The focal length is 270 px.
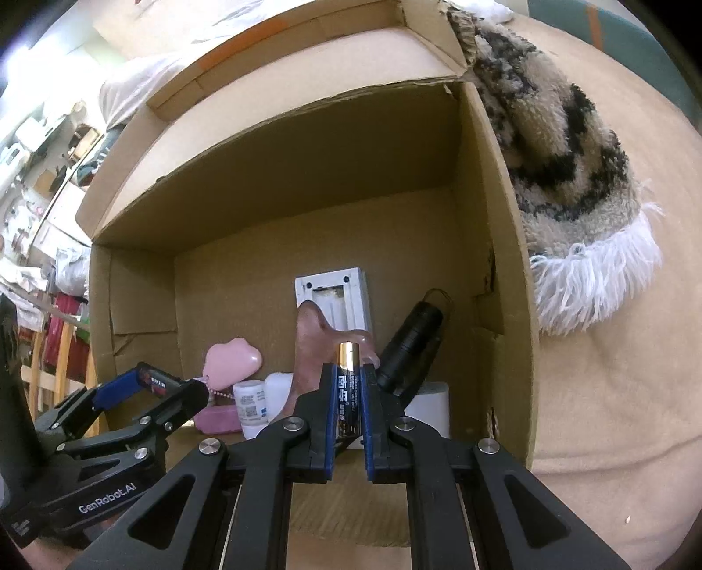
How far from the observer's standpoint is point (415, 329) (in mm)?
148

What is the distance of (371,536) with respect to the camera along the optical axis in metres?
0.139

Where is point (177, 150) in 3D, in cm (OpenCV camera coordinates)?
(-10.4, -9.3, 11.9)

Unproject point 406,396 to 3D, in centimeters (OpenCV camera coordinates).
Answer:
(3.2, 5.1, 14.2)

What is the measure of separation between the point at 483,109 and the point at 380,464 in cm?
11.6

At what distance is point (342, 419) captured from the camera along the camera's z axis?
10.6 cm

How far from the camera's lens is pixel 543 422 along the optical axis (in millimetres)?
132

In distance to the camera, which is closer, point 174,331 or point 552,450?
point 552,450

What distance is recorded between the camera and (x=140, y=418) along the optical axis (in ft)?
0.299

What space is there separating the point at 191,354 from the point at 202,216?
0.137m

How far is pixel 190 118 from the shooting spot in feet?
0.496

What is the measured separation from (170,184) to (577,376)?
0.920 feet

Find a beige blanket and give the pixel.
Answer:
[614,395]

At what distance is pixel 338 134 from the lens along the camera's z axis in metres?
0.103

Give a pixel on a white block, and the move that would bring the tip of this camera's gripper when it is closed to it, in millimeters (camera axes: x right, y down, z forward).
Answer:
[432, 408], offset (46, 23, 13)

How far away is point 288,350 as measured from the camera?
0.195m

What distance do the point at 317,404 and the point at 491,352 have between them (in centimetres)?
8.5

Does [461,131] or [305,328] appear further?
[305,328]

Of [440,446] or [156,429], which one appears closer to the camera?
[440,446]
